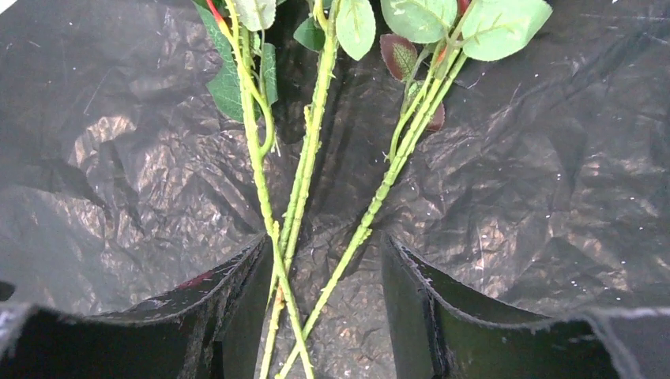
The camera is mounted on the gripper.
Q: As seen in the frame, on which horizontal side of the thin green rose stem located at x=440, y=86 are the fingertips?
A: left
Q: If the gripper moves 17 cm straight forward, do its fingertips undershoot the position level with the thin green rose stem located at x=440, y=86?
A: no
